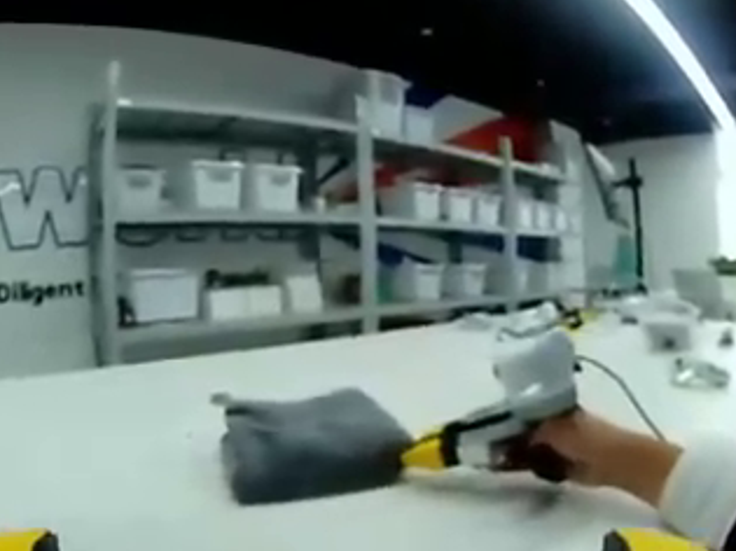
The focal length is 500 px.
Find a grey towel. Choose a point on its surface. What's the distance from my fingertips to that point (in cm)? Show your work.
Where the fingertips would meet: pixel (312, 514), depth ≈ 12.4 cm
Grey towel: pixel (330, 444), depth ≈ 49.4 cm
Ahead = object depth - fingertip depth = 49.4 - 12.4 = 37.0 cm
Right of the fingertips ≈ 1.1 cm
Down from the fingertips ≈ 7.4 cm
Distance = √(ahead² + right² + down²) = √(37.0² + 1.1² + 7.4²) = 37.7 cm
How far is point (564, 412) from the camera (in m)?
0.406
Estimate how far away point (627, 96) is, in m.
4.135
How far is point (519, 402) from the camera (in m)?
0.407
